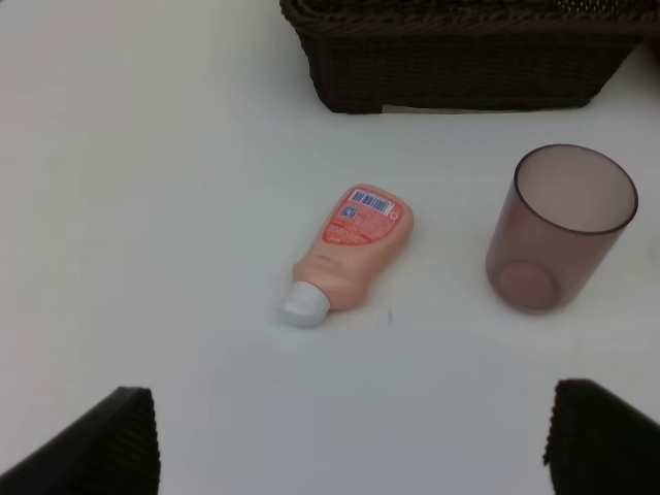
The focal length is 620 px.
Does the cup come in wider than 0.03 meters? Yep
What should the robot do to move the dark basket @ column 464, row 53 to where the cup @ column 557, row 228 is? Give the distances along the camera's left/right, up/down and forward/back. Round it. Right 0.03 meters, down 0.14 meters, back 0.13 meters
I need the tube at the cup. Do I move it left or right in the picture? Right
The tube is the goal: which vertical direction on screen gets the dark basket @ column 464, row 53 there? Down
